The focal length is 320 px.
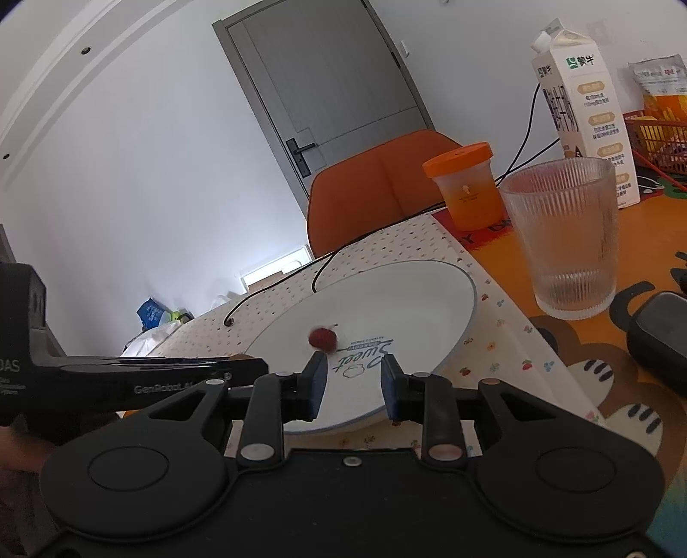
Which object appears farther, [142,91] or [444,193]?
[142,91]

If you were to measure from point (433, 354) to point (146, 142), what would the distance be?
6.898 ft

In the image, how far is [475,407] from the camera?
8.3 centimetres

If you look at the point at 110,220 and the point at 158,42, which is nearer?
the point at 158,42

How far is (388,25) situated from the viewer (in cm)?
131.4

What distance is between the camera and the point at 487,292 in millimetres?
258

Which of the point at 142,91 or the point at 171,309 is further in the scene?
the point at 171,309

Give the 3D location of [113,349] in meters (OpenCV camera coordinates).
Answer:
(-1.942, 0.534, 2.040)

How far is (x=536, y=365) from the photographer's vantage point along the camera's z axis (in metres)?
0.165

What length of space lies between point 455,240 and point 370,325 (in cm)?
17.9

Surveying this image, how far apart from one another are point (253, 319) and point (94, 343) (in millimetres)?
2572

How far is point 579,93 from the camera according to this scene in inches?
8.93

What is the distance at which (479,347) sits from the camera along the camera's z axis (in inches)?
8.15

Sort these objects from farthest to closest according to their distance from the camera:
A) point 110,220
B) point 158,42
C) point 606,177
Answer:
point 110,220, point 158,42, point 606,177

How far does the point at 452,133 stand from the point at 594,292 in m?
1.496

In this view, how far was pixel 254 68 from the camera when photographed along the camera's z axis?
1447 millimetres

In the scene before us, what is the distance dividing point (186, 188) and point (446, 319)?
1900mm

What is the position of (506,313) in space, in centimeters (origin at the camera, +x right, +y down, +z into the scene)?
(11.5, 2.3, 22.1)

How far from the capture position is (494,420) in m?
0.067

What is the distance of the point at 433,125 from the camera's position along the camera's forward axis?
1611 millimetres

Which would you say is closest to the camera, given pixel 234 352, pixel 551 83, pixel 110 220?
pixel 551 83

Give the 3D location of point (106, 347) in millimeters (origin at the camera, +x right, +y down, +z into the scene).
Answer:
(-2029, 526, 2029)

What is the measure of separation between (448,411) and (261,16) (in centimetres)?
209.6
